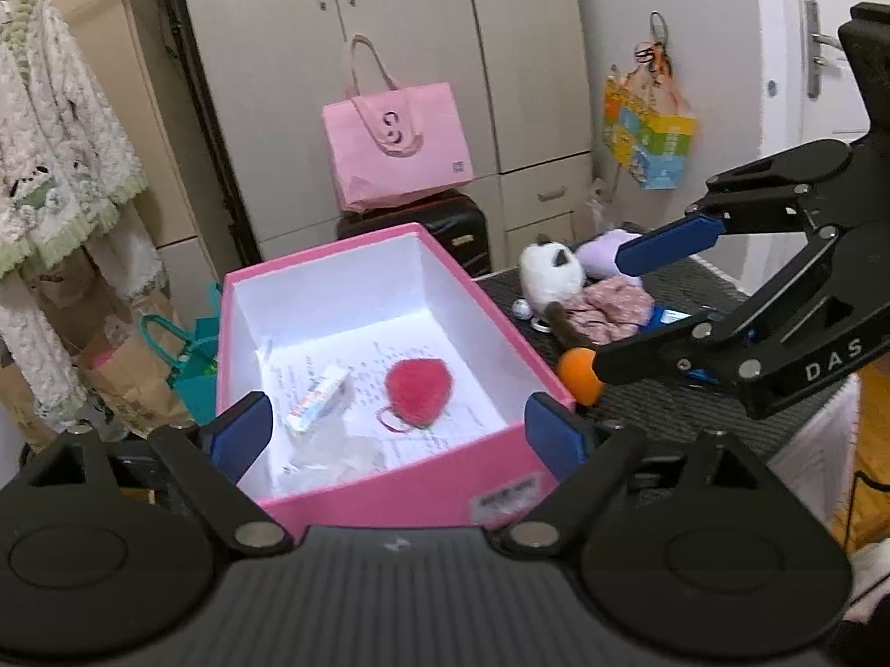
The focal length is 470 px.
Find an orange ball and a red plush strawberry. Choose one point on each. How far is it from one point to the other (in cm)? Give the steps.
Orange ball: at (577, 376), depth ≈ 36.8 cm
Red plush strawberry: at (418, 391), depth ≈ 38.5 cm
Difference across the image ≈ 13.4 cm
Depth difference = 38.5 − 36.8 = 1.7 cm
Distance = √(difference across the image² + depth difference²) = √(13.4² + 1.7²) = 13.5 cm
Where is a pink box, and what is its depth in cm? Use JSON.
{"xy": [407, 492], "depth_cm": 23.8}
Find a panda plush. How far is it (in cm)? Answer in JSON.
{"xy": [548, 272], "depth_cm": 45.8}
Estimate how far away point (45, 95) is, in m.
0.749
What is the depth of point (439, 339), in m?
0.485
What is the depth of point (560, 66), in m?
1.188
